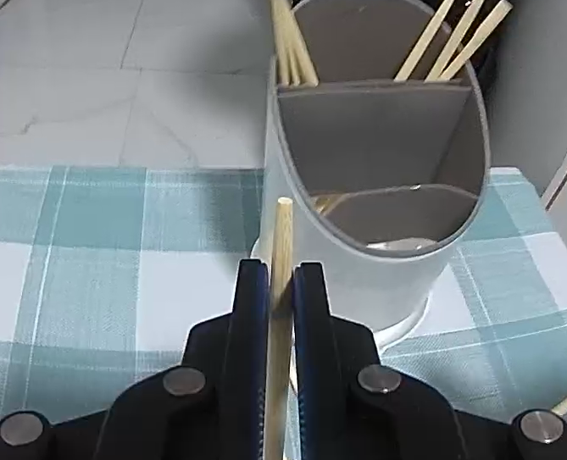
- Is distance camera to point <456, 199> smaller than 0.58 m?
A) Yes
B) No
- A
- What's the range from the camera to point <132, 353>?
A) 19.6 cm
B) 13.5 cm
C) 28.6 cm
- C
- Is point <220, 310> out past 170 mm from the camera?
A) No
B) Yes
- B
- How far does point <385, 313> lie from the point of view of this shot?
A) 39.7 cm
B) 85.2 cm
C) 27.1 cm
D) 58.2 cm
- C
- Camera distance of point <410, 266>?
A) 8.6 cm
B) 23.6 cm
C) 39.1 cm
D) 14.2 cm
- B
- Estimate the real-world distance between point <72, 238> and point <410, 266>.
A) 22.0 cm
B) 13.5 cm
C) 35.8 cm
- A
